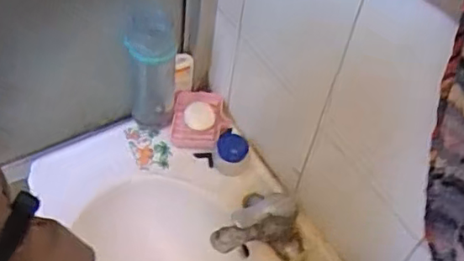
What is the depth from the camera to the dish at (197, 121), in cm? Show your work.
Edge pixels: (170, 123), (231, 123)
Actual span across the view ~ 10.2 cm
Apparent span = 231 - 170 = 61 px
Focal length ~ 590 px
Distance from the camera = focal length * actual span / apparent span = 590 * 10.2 / 61 = 98.7 cm
